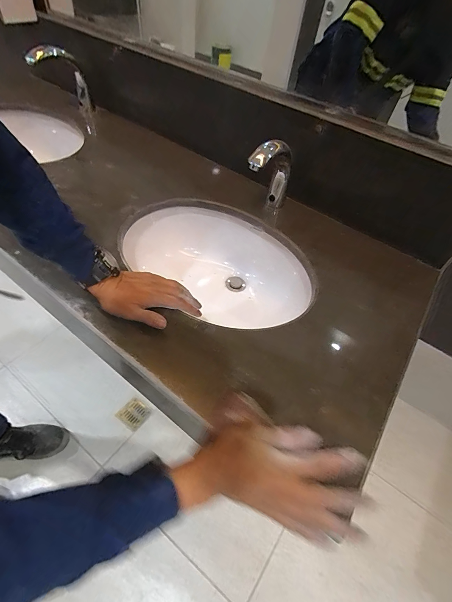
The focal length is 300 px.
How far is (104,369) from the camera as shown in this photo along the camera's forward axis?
4.279 feet

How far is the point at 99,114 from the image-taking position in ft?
3.33

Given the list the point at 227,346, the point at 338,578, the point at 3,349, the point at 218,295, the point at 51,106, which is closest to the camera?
the point at 227,346

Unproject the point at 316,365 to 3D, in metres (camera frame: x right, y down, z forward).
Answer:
(0.147, 0.104, 0.483)

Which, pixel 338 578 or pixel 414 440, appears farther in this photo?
pixel 414 440

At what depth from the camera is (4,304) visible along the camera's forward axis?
4.438ft

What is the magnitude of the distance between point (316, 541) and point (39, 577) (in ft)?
0.88

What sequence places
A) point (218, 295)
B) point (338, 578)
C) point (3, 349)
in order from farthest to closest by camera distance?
point (3, 349) > point (338, 578) > point (218, 295)

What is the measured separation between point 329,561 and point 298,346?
868 mm

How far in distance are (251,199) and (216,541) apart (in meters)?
1.07

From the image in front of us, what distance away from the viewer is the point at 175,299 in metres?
0.51

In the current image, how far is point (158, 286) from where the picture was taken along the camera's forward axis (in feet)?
1.68

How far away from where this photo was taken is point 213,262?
85.1 centimetres

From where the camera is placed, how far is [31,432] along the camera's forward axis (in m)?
1.05

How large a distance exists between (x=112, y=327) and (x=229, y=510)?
88.6cm

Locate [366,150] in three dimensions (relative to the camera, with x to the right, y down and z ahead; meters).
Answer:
(0.309, -0.332, 0.658)

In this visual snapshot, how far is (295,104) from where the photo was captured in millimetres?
643

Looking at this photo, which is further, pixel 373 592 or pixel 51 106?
pixel 51 106

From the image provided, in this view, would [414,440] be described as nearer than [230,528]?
No

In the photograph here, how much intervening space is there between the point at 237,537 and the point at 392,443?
0.71m

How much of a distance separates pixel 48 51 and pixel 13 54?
312mm

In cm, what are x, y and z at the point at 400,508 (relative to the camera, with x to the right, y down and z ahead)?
(62.3, 74.3, 106.6)

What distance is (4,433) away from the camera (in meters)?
0.95
